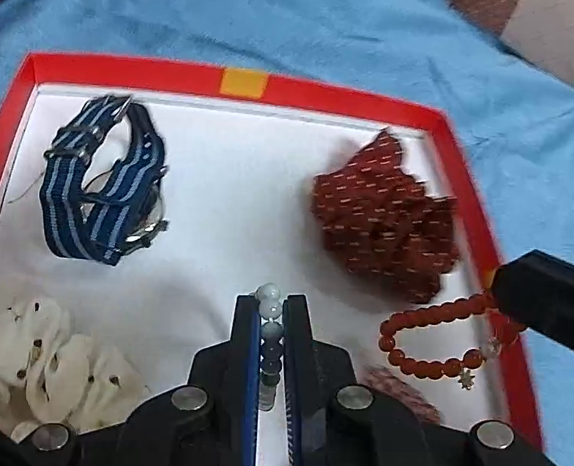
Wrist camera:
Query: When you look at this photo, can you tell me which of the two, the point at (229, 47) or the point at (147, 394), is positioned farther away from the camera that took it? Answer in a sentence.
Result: The point at (229, 47) is further away.
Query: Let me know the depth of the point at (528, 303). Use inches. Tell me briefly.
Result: Estimated at 4.7 inches.
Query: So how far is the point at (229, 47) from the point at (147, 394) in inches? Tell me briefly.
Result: Around 9.1 inches.
